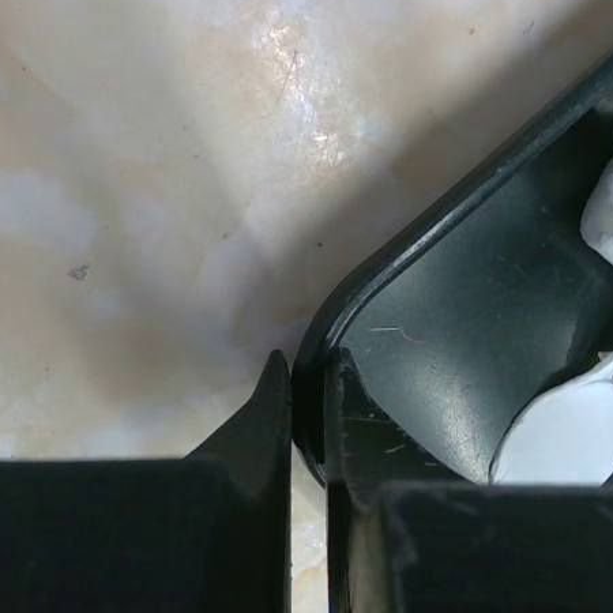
quick check: the black tray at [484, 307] left or right of the tool tip Answer: right
What is the remaining forward travel for the fingers to reach the black tray? Answer: 1.0 inches
